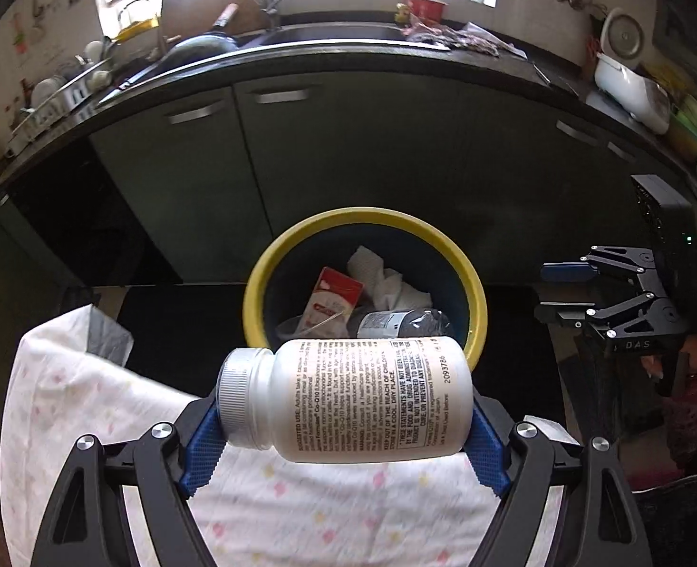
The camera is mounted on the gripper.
<question>Between the yellow-rimmed bin @ [366, 220] and the white pill bottle @ [347, 399], how far is it, in cm? Reply in plain English.</question>
<answer>I get 27.8 cm.</answer>
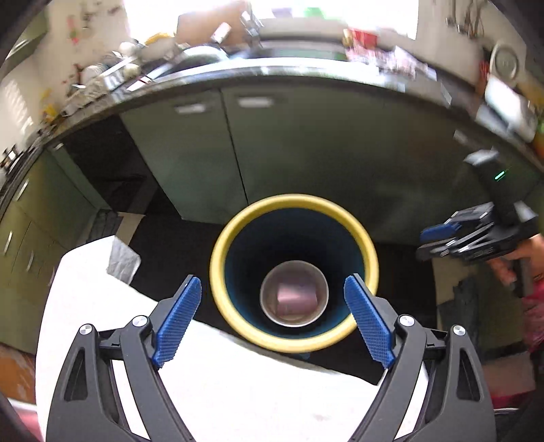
<question>Between the white table @ [217, 384] and the spot at [440, 189], how far is it, in cm? Reply in plain English.</question>
<answer>I get 81.8 cm.</answer>
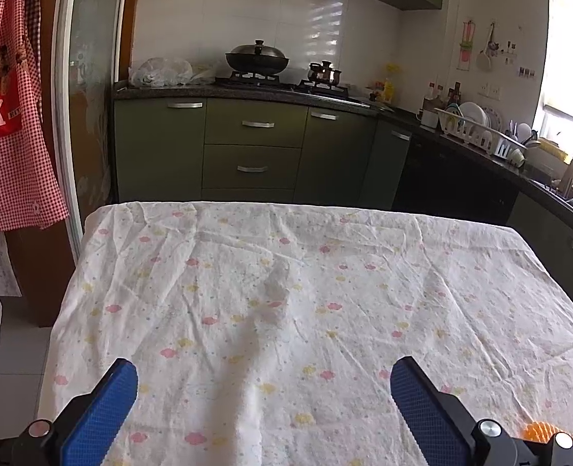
<question>Between the spot at [296, 91] and the spot at [34, 339], how far is it, in cm? Reply in plain English.</question>
<answer>I get 156.9 cm.</answer>
